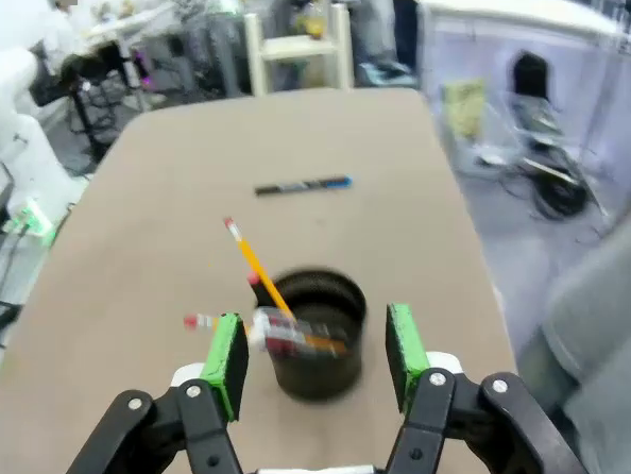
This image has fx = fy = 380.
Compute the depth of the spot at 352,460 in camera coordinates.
280 mm
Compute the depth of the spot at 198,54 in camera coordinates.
2117 mm
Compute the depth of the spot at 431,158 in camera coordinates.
541 mm
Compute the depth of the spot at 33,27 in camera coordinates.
2012 mm
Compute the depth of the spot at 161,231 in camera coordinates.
483 mm
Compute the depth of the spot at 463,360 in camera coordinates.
331 mm
